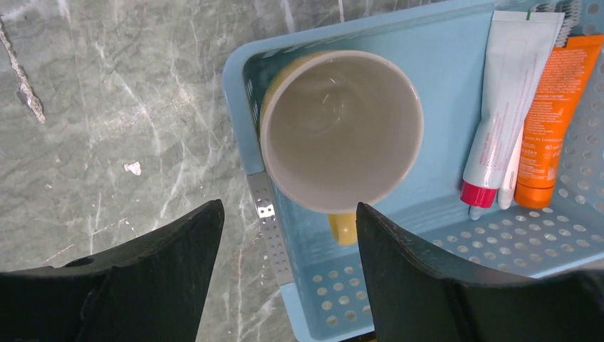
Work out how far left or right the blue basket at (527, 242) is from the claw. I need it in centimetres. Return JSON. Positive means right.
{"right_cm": 20.7}
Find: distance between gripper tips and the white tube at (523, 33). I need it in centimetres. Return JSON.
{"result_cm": 23.9}
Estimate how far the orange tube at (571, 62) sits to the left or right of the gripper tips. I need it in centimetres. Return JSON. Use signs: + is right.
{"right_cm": 22.2}
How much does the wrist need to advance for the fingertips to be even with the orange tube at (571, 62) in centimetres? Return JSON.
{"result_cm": 14.5}
